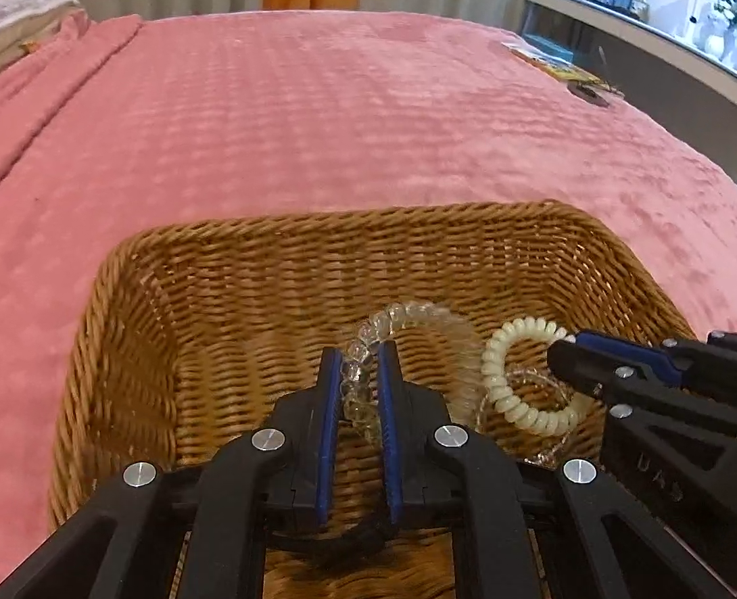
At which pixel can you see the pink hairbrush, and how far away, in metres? I don't see the pink hairbrush anywhere in the frame.
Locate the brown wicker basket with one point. (429,227)
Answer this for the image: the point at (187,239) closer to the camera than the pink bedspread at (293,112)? Yes
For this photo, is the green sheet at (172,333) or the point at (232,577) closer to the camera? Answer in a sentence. This photo doesn't show any green sheet.
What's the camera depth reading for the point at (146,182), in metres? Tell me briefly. Maybe 0.314 m.
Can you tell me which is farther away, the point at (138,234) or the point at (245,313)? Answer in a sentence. The point at (245,313) lies farther out.
